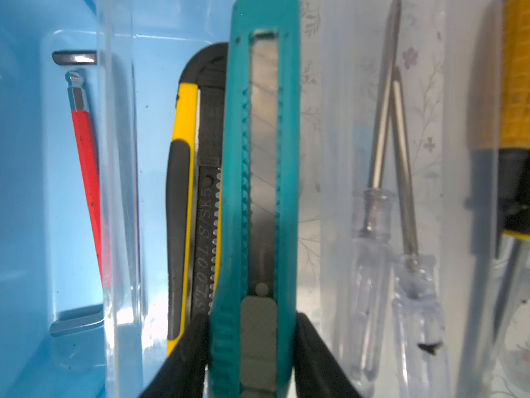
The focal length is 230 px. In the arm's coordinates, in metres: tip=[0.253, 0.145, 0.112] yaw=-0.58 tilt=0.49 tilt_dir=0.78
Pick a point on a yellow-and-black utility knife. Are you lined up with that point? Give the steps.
Yellow-and-black utility knife: pixel (181, 175)
Spot straight below the gripper: (249, 325)
Offset right in the image ≈ -0.029 m
Offset up in the image ≈ 0.060 m
Image right, in the arm's axes = (cos(yaw), sin(yaw)) = (cos(-0.58), sin(-0.58)) = (0.836, -0.548)
Image up, in the arm's axes = (-sin(yaw), cos(yaw)) = (0.548, 0.836)
Move = offset right × image right + offset up × image up = -0.029 × (0.836, -0.548) + 0.060 × (0.548, 0.836) = (0.009, 0.066) m
New position = tip + move = (0.253, 0.145) + (0.009, 0.066) = (0.262, 0.211) m
Length of the move = √(0.009² + 0.066²) = 0.067 m
Lined up (within 0.02 m)? 0.067 ≥ 0.02, so no
